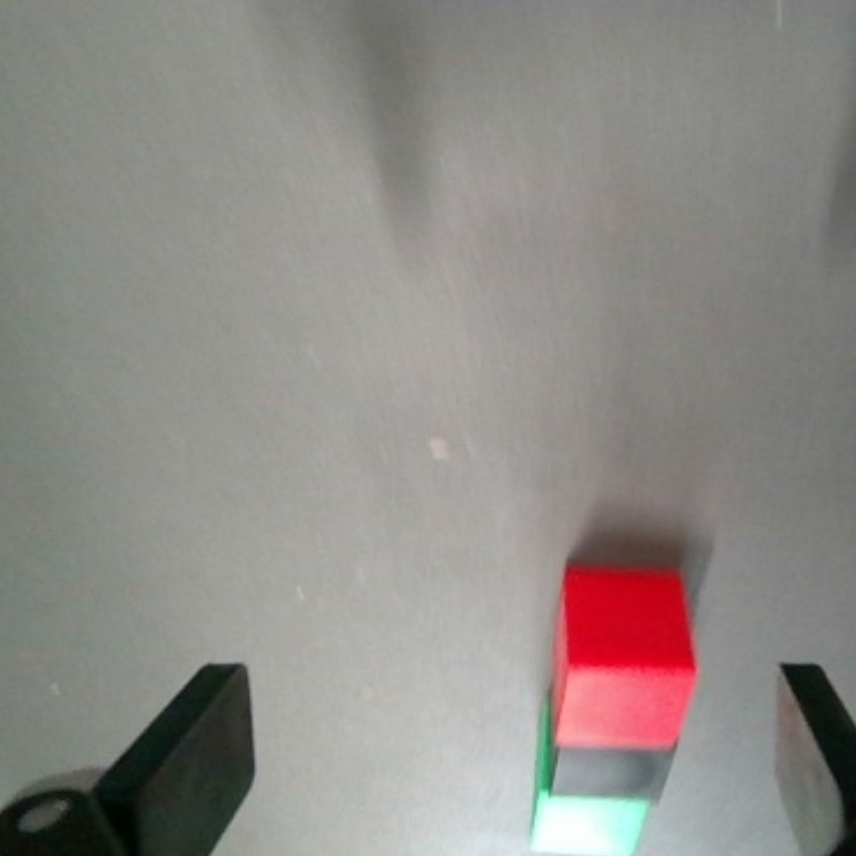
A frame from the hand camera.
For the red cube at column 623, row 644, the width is 4 cm.
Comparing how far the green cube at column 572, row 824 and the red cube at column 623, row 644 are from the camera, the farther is the green cube.
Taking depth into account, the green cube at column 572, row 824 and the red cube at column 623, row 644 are 8 cm apart.
